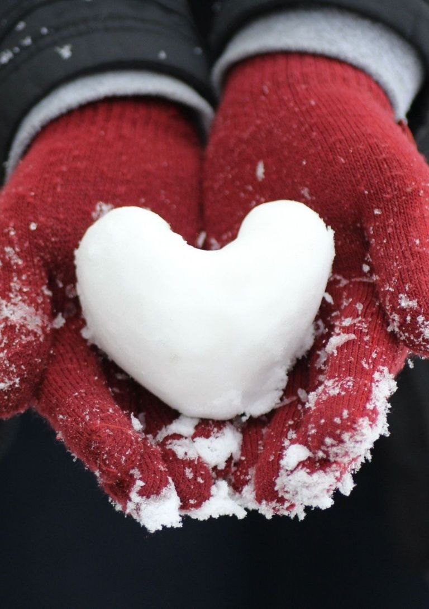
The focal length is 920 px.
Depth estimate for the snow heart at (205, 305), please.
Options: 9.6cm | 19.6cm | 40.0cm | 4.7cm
40.0cm
